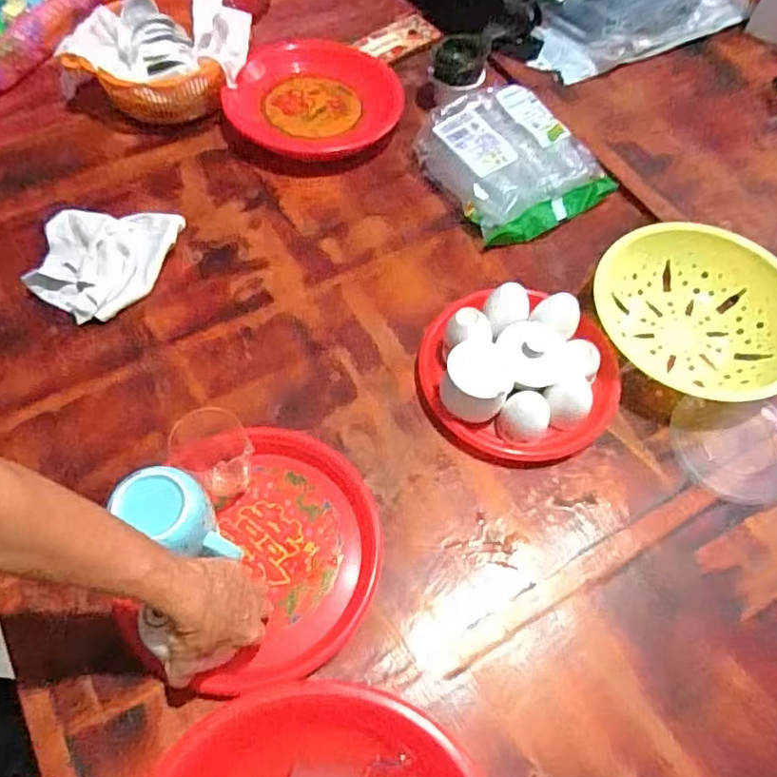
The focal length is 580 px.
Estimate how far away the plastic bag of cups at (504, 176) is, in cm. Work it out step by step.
Edges: (449, 102), (557, 228)
True size: about 22.9 cm
Apparent size = sqrt((557 - 449)^2 + (228 - 102)^2) = 166 px
Depth = focal length * true size / apparent size = 580 * 22.9 / 166 = 80.0 cm
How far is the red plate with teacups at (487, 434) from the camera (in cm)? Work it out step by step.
Edges: (414, 378), (620, 378)
True size: about 23.5 cm
Apparent size = 620 - 414 = 206 px
Depth = focal length * true size / apparent size = 580 * 23.5 / 206 = 66.2 cm
